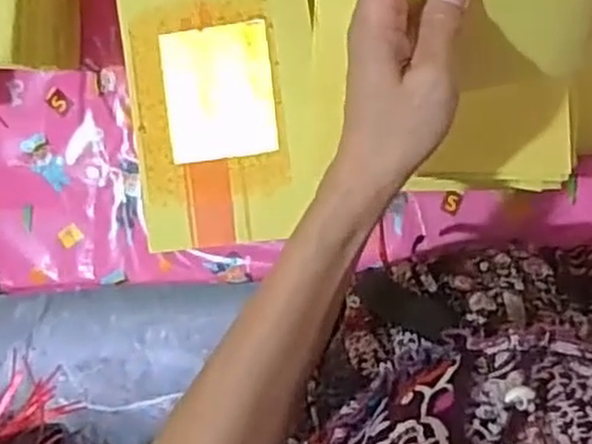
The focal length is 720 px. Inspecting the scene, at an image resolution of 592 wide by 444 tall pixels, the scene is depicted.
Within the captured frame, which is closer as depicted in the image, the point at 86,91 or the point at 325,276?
the point at 325,276

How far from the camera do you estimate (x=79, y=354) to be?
61.25 inches

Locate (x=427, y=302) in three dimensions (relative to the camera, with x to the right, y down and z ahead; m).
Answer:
(0.084, 0.049, 0.461)

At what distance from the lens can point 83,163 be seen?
0.68 m

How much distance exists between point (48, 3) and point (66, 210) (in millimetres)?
198

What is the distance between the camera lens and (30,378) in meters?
1.57

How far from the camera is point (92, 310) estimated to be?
1.52 metres

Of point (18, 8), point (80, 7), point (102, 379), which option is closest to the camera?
point (18, 8)

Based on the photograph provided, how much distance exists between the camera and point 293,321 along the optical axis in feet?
1.19

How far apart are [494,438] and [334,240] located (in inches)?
4.51

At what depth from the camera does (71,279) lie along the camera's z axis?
0.71m

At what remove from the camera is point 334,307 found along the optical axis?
1.221 feet

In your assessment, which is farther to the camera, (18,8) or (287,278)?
(18,8)

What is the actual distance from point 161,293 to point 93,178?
0.81m

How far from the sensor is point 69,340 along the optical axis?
61.23 inches

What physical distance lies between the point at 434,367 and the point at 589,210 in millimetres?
319

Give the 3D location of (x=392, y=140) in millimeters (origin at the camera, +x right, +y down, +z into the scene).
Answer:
(45, -39, 334)

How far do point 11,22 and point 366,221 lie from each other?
355 millimetres

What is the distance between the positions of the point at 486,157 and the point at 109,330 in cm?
120.2

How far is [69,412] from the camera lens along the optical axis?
154.4 cm

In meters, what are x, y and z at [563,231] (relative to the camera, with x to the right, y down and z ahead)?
(0.221, 0.006, 0.591)

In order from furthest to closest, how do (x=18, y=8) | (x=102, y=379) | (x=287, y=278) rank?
(x=102, y=379)
(x=18, y=8)
(x=287, y=278)
